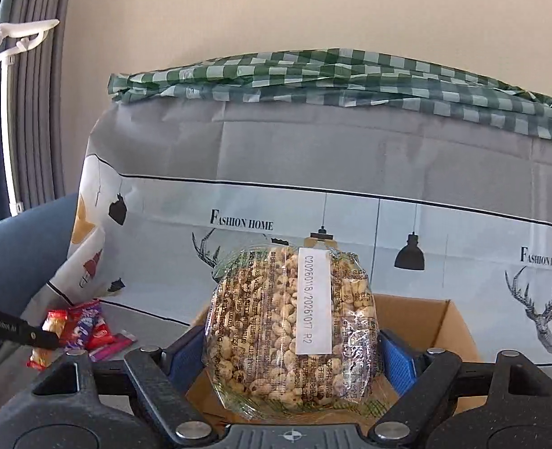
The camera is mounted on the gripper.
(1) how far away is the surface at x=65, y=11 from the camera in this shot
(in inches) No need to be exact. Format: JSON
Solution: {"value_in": 32}
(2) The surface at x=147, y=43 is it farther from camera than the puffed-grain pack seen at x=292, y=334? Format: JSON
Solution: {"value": true}
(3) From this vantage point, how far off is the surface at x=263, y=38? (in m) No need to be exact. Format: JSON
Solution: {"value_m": 0.76}
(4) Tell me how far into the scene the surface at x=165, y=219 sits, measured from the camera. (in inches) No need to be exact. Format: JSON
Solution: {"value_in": 27}
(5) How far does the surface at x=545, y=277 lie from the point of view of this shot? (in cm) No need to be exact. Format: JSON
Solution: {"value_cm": 51}
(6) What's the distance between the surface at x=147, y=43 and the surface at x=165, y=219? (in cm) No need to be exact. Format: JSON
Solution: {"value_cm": 55}
